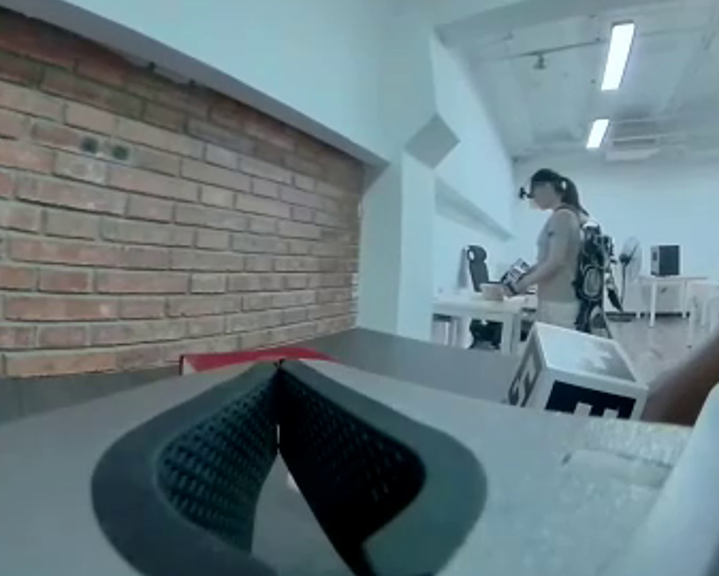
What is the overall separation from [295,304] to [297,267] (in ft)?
0.426

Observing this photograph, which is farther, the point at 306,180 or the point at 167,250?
the point at 306,180

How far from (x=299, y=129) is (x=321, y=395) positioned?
3.478 feet

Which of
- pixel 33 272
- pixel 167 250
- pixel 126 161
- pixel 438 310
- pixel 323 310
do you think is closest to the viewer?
pixel 33 272

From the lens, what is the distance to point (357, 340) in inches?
42.44

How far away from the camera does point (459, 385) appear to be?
0.789 m

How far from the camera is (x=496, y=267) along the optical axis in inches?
185.63

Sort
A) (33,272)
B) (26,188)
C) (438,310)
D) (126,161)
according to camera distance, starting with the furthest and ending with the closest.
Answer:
(438,310), (126,161), (33,272), (26,188)

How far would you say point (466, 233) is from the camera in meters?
3.375

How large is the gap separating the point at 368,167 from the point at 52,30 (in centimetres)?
131.0

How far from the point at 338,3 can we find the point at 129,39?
0.925 meters

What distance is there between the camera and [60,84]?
1.286 feet

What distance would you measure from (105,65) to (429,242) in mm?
1569

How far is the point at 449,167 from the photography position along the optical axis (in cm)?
216.4

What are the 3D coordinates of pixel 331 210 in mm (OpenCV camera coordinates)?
(-106, -310, 1275)

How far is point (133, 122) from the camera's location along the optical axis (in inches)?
21.88

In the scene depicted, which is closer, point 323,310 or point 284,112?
point 284,112

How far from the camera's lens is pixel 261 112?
0.888 m

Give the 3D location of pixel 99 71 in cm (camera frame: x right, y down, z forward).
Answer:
(-56.6, -45.6, 45.1)

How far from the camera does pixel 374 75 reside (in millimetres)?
1226

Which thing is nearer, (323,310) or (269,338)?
(269,338)

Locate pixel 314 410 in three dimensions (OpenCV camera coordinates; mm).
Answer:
(-13, 38, 102)

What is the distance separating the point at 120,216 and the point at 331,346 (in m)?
0.678
